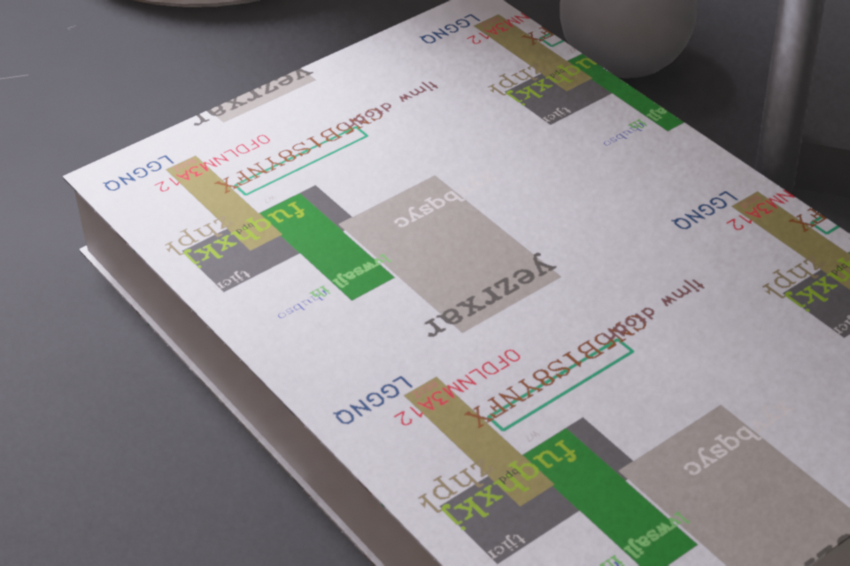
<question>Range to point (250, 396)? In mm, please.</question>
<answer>412 mm</answer>
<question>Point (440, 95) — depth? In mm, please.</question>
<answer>476 mm</answer>
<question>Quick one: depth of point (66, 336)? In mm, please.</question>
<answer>447 mm</answer>
